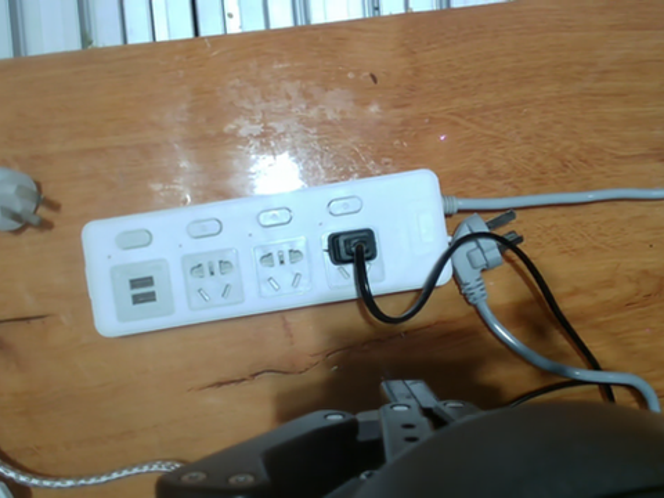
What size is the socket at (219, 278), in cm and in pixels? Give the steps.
Real size ≈ 3.2 cm
Opposite edges: (186, 283), (240, 275)
Size in the image = √((240 - 186)² + (283 - 275)²) = 55 px
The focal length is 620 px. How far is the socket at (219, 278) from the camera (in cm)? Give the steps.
Depth = focal length × real size / size in the image = 620 × 3.2 / 55 = 36.1 cm
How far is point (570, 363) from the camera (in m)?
0.396
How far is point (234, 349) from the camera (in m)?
0.398
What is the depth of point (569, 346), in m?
0.396
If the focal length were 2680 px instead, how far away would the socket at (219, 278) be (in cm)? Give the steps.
Depth = focal length × real size / size in the image = 2680 × 3.2 / 55 = 155.9 cm
